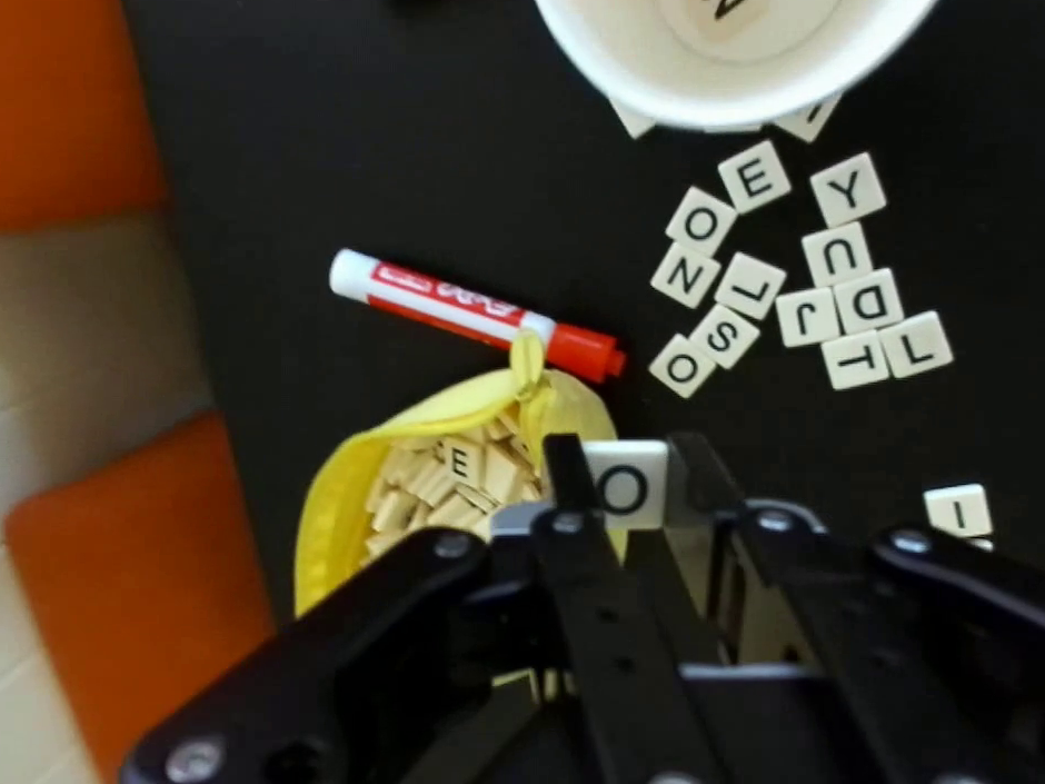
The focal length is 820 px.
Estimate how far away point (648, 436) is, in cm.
32.7
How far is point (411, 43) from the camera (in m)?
0.30
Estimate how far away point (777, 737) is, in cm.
8.6
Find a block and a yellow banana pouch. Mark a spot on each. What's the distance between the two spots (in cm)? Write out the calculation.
Block: at (849, 192), depth ~ 27.3 cm
Yellow banana pouch: at (528, 398), depth ~ 28.3 cm
Gap across the image ~ 12.7 cm
Depth gap = 28.3 - 27.3 = 1.0 cm
Distance = sqrt(gap across the image**2 + depth gap**2) = sqrt(12.7**2 + 1.0**2) = 12.7 cm
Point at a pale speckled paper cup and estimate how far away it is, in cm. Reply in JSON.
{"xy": [726, 79], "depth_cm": 19.7}
